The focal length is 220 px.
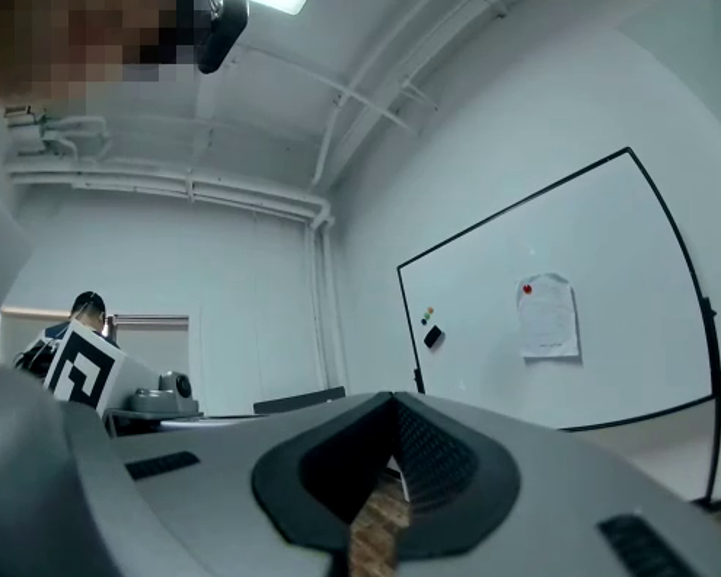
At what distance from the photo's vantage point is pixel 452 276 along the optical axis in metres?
0.899

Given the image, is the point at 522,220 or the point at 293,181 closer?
the point at 522,220

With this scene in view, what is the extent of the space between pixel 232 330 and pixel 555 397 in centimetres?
209.7

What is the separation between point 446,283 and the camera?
0.922 metres

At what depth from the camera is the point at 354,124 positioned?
177.0 cm

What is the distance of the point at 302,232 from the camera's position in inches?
91.71

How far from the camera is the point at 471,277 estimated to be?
0.827 meters

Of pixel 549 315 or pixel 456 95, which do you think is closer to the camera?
pixel 549 315

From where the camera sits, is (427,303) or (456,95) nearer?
(427,303)

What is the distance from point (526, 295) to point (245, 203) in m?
2.226

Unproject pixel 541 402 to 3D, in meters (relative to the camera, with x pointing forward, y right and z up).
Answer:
(0.577, 0.632, -0.416)

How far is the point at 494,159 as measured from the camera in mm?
1020

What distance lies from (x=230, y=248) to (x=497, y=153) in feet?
7.216

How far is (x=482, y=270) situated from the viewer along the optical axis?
31.01 inches

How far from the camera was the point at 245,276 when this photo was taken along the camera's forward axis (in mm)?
1904

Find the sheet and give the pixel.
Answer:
[548, 318]

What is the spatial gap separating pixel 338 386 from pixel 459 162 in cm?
211.2

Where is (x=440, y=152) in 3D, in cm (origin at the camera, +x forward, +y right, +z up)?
(135.8, 55.1, 98.3)
